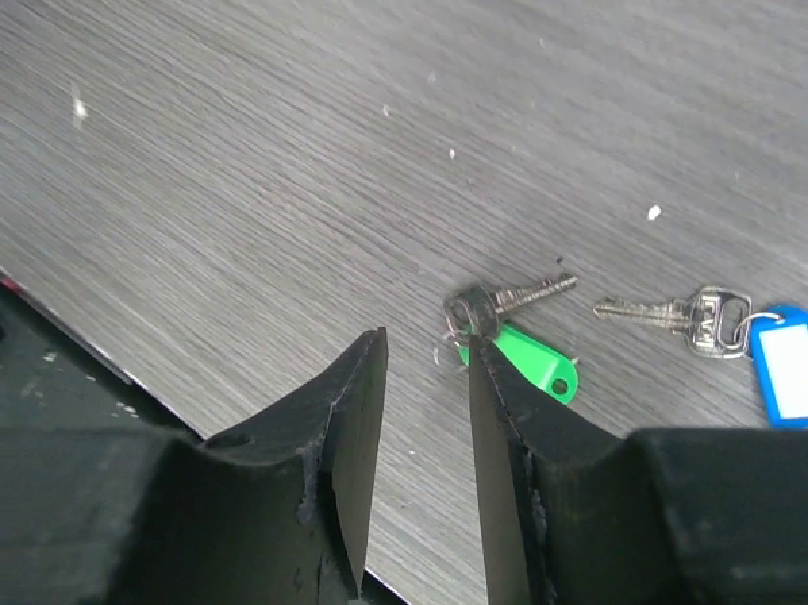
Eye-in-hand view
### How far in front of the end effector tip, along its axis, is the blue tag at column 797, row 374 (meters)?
0.007 meters.

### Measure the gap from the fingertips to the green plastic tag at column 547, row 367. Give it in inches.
2.6 inches.

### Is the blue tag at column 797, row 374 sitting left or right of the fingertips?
Right.

